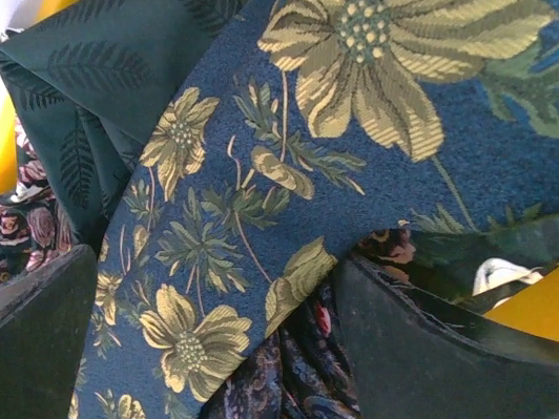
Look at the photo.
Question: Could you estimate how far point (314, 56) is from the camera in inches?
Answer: Approximately 4.1 in

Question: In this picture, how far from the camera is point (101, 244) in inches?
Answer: Approximately 7.7 in

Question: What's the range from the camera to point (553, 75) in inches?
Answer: Approximately 3.2 in

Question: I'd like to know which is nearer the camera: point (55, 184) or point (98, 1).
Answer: Point (98, 1)

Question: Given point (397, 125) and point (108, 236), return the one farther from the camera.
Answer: Point (108, 236)

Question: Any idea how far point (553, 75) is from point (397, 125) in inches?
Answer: Approximately 1.1 in

